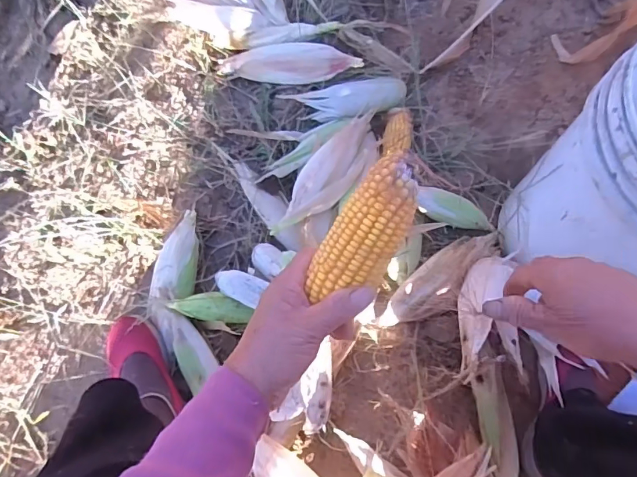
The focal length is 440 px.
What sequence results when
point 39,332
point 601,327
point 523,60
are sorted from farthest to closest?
point 523,60 → point 39,332 → point 601,327

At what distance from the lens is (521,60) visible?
0.898m

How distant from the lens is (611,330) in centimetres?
28.9

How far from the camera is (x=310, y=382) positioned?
0.698 meters

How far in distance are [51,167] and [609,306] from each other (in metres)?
0.916

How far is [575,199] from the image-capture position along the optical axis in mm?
577

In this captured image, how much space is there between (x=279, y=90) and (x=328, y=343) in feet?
1.644

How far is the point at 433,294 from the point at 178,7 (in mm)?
729

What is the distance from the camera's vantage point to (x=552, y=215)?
63.5 cm

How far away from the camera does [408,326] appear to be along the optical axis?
749mm

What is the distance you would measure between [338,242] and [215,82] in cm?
67.6

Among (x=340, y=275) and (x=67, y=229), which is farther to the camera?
(x=67, y=229)

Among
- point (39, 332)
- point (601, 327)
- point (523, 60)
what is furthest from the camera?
point (523, 60)

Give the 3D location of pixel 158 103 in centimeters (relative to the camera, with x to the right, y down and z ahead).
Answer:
(-31.4, -26.7, 87.0)

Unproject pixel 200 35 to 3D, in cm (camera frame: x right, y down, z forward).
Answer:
(-23.6, -40.6, 88.4)

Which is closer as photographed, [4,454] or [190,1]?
[4,454]

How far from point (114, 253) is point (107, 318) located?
120mm

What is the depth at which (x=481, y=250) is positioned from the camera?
0.747 meters

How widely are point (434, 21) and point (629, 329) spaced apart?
3.007ft

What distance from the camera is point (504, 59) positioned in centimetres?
90.2

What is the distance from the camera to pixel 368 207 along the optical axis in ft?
1.026

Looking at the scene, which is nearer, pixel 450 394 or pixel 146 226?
pixel 450 394

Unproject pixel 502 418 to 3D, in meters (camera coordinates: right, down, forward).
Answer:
(0.274, 0.269, 0.659)
